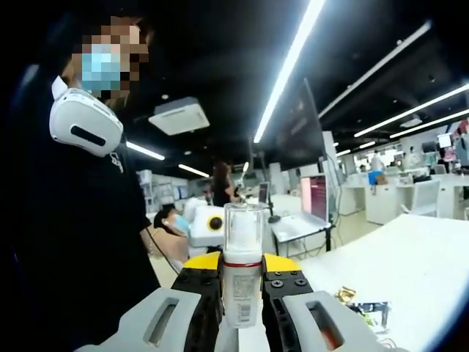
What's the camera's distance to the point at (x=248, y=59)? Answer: From the lens, the point at (x=248, y=59) is about 1.67 m away.
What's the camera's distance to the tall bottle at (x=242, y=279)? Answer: From the lens, the tall bottle at (x=242, y=279) is about 0.10 m away.
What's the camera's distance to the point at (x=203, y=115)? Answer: From the lens, the point at (x=203, y=115) is about 2.58 m away.
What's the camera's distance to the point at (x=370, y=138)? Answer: From the lens, the point at (x=370, y=138) is about 4.14 m away.
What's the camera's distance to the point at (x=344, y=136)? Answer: From the lens, the point at (x=344, y=136) is about 4.60 m away.
